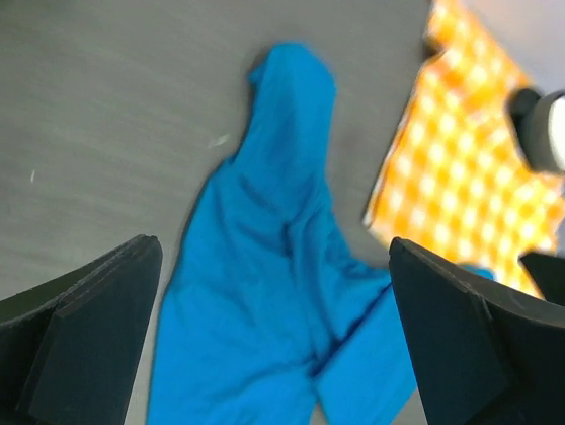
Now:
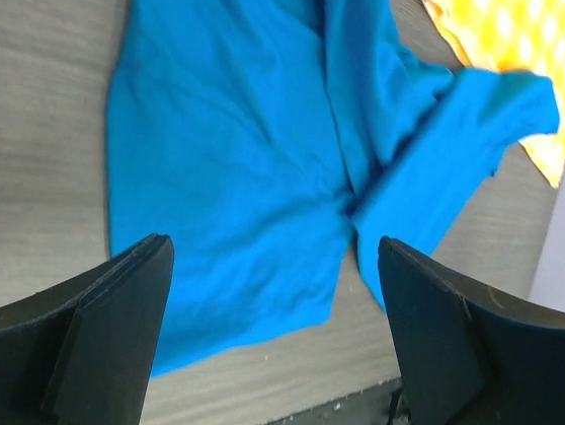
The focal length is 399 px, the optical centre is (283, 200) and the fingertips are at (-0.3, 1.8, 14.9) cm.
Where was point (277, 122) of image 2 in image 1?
[260, 313]
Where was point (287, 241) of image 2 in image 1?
[266, 394]
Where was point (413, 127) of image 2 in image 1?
[363, 312]
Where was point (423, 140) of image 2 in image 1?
[371, 321]
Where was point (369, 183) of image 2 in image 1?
[329, 352]
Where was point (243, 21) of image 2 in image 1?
[239, 256]
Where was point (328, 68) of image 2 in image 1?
[296, 278]
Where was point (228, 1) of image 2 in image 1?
[232, 246]
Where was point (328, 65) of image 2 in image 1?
[296, 276]
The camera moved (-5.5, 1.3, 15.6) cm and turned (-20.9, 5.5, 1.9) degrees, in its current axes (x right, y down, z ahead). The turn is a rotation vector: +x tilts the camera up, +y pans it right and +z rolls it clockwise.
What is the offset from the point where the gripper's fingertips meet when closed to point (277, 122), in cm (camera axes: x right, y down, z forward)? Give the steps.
In image 1: (260, 313)
Lens distortion: small
Corrected for the turn = (260, 313) rotated by (20.9, -5.5, -1.9) degrees = (224, 166)
Shift in x = 224 − 277 = -53 px
Pixels from centre = 224 − 283 = -59 px
Depth = (focal length × move right − pixels from centre × move ahead) / shift = (399 × (-5.5) − (-59) × 15.6) / (-53) = (-2194.5 − (-920.4)) / (-53) = -1274.1 / (-53) = 24.0 cm
Right of the camera = (x − centre x) × depth / focal length = (277 − 283) × 24.0 / 399 = -0.4 cm
Down from the camera = (y − centre y) × depth / focal length = (122 − 200) × 24.0 / 399 = -4.7 cm
From the fingertips = (right, down, depth) − fingertips = (-0.4, -4.7, 24.0) − (-0.3, 1.8, 14.9) = (-0.1, -6.5, 9.1) cm
If I closed now, would that point be between the fingertips? no
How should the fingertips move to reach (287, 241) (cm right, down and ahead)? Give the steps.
In image 1: (266, 394)
Lens distortion: small
Corrected for the turn = (266, 394) rotated by (20.9, -5.5, -1.9) degrees = (234, 237)
Shift in x = 234 − 287 = -53 px
Pixels from centre = 234 − 283 = -49 px
Depth = (focal length × move right − pixels from centre × move ahead) / shift = (399 × (-5.5) − (-49) × 15.6) / (-53) = (-2194.5 − (-764.4)) / (-53) = -1430.1 / (-53) = 27.0 cm
Right of the camera = (x − centre x) × depth / focal length = (287 − 283) × 27.0 / 399 = 0.3 cm
Down from the camera = (y − centre y) × depth / focal length = (241 − 200) × 27.0 / 399 = 2.8 cm
From the fingertips = (right, down, depth) − fingertips = (0.3, 2.8, 27.0) − (-0.3, 1.8, 14.9) = (0.6, 1.0, 12.1) cm
If I closed now, would that point be between the fingertips? no
